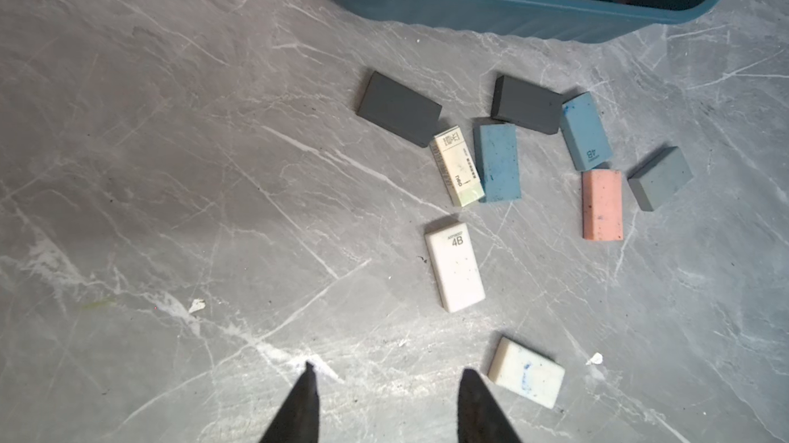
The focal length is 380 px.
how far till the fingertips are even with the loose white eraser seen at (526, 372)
About 3.6 inches, forward only.

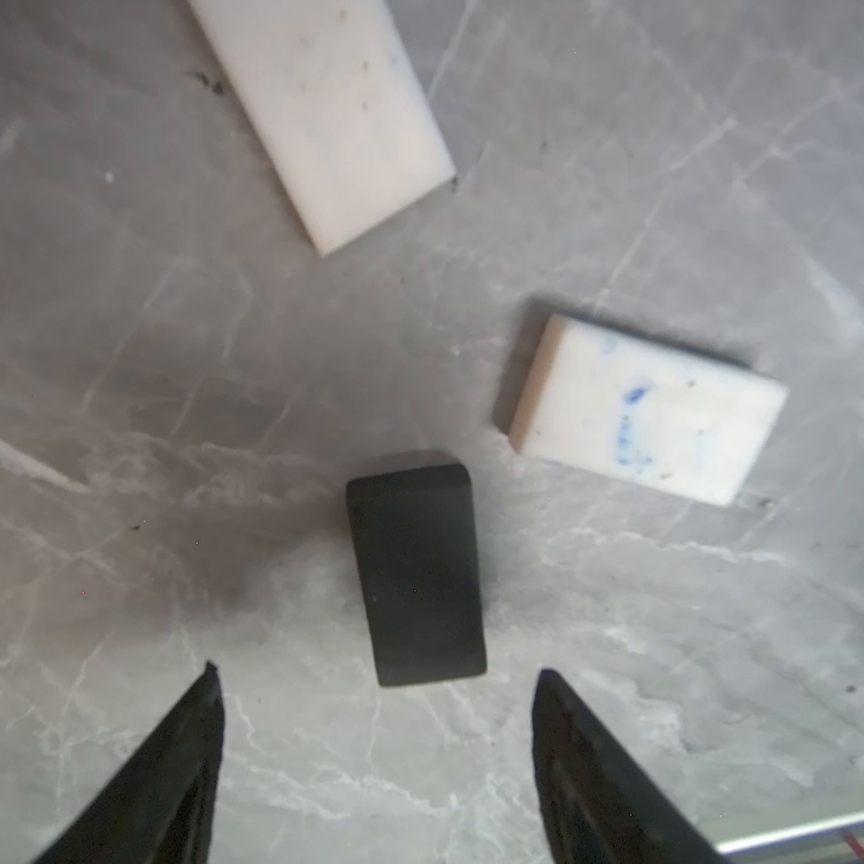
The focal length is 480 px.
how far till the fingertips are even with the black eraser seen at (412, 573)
About 0.5 inches, forward only.

